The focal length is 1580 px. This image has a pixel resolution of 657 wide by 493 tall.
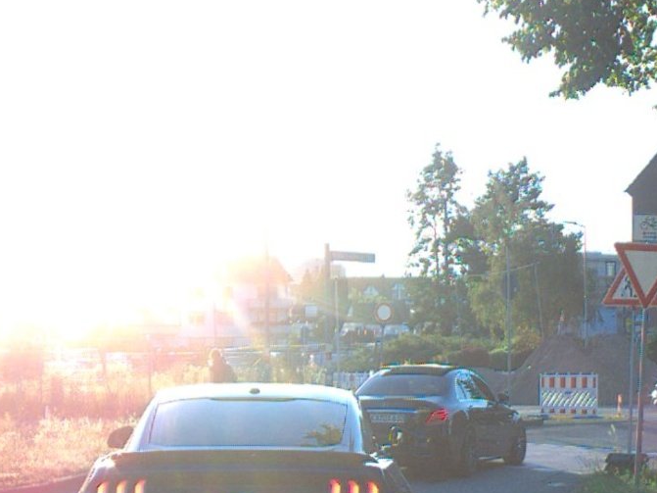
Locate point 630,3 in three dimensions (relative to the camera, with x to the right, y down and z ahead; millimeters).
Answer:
(2859, -2204, 14917)

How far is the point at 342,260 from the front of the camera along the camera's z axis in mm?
30804

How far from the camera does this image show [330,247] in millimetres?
30724

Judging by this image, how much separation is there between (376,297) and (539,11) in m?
33.0

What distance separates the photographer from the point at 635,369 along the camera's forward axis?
57.0 meters

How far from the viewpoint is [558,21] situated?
14028 millimetres

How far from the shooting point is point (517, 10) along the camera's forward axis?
14.2m

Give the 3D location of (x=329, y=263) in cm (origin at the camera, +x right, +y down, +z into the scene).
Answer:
(4, 31, 3066)

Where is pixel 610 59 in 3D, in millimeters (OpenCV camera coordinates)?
(2520, -1603, 14093)

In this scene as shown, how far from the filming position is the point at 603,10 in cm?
1377

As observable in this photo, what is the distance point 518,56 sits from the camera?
14.8 metres

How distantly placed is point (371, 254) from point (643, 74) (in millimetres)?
16033

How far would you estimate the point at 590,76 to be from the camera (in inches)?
560

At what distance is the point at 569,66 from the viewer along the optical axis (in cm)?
1476
